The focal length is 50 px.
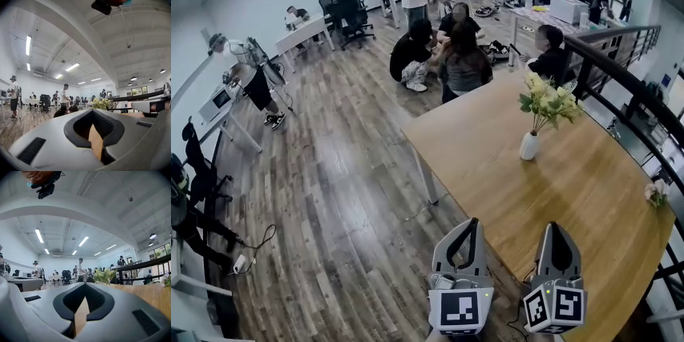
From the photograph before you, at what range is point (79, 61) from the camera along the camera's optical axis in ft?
11.004

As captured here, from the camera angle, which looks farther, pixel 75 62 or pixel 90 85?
pixel 90 85

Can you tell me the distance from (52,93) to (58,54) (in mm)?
3894

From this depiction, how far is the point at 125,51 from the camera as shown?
2185mm

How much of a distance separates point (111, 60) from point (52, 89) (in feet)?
19.424

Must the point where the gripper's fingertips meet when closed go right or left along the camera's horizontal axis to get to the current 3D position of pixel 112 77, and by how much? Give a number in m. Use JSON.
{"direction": "right", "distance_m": 1.611}

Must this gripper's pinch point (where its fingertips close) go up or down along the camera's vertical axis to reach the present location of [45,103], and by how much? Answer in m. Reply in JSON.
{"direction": "down", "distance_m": 1.022}

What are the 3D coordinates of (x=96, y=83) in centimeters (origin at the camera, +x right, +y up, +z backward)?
(126.6, 24.7, -560.4)

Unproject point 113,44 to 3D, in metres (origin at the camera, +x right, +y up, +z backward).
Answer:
(1.408, 2.124, -1.918)

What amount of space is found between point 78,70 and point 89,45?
3.769 m

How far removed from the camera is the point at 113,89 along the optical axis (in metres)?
4.727

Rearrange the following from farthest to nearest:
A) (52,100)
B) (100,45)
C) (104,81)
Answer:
(104,81) → (52,100) → (100,45)

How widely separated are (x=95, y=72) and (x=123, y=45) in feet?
10.881

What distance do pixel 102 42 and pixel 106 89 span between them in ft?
13.940

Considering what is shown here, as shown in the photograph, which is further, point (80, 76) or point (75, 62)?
point (80, 76)

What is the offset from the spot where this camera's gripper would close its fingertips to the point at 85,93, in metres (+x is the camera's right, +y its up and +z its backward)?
(-0.001, -0.816, -5.667)

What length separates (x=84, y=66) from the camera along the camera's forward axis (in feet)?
12.981

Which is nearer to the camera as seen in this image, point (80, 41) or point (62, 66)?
point (80, 41)

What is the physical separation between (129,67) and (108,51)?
3.009 m

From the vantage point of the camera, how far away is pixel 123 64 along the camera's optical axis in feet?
10.920

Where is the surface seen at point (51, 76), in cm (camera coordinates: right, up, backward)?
(-351.3, 91.1, -460.6)

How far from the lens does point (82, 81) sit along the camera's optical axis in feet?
20.930

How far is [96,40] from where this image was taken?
121.7 centimetres

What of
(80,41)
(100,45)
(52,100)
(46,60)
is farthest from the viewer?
(52,100)

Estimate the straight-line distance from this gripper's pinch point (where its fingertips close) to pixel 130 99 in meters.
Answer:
0.996

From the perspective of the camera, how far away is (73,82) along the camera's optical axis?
255.43 inches

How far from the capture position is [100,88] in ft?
17.047
